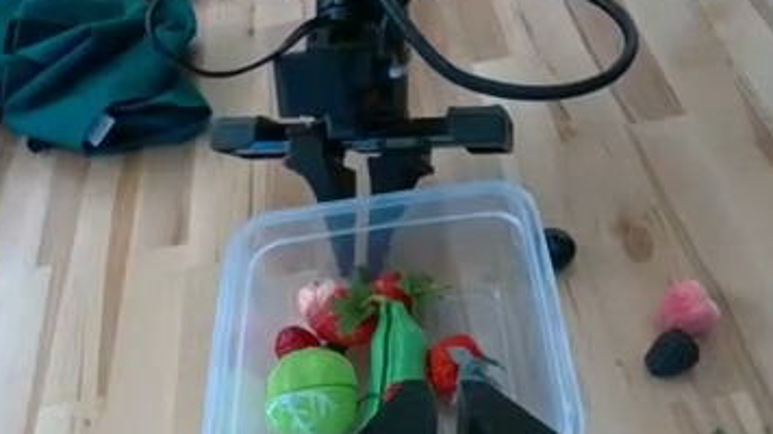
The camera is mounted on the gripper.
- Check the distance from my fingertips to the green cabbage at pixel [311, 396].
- Around 24.8cm, I'd say.
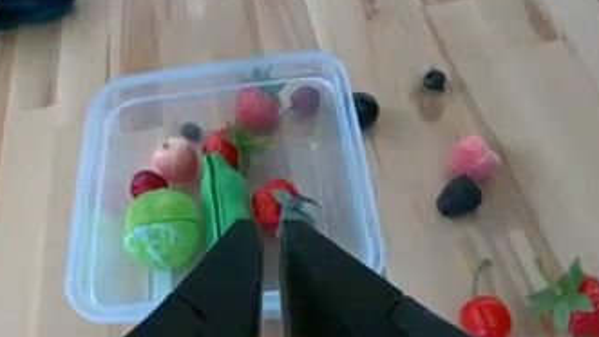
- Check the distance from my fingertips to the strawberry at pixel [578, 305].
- Around 28.1cm, I'd say.
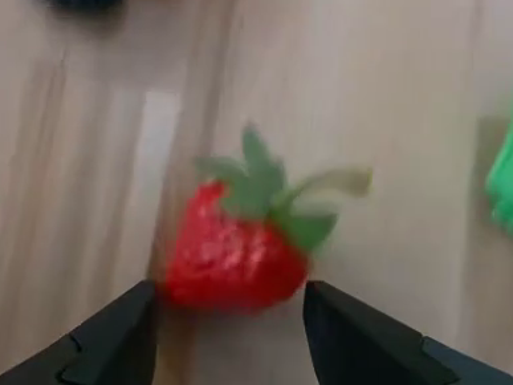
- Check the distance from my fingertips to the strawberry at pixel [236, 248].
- Around 1.9cm, I'd say.
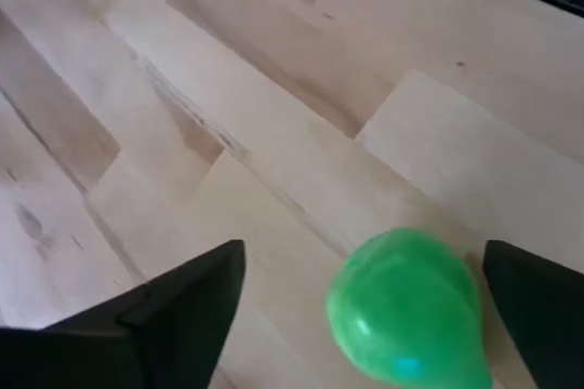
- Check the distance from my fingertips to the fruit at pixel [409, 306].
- Around 2.0cm, I'd say.
